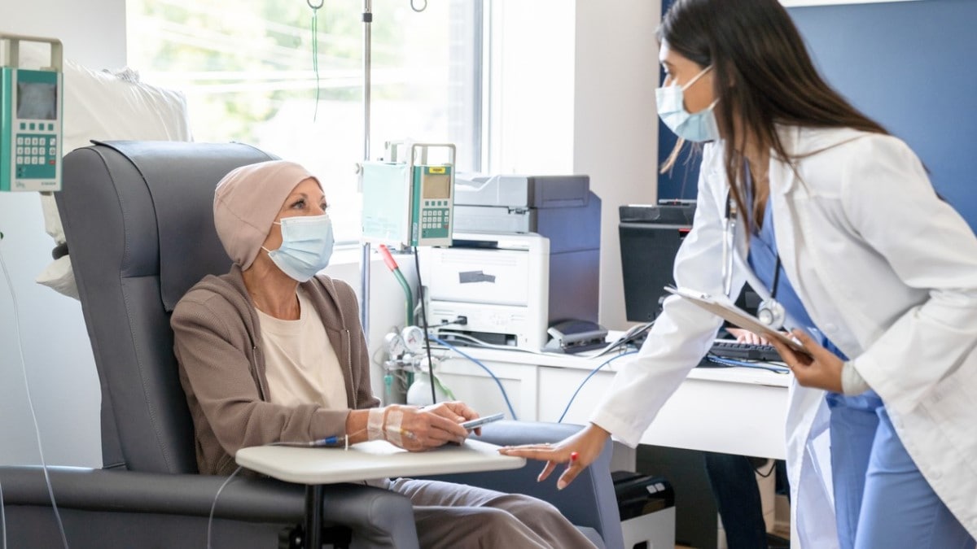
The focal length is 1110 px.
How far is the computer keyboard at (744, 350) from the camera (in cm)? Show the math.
Edge pixels: (709, 350), (781, 357)
Physical size ≈ 17.5 cm
Size in the image = √((781 − 709)² + (357 − 350)²) = 72 px
Distance from the camera = focal length × physical size ÷ size in the image = 1110 × 17.5 ÷ 72 = 269.8 cm
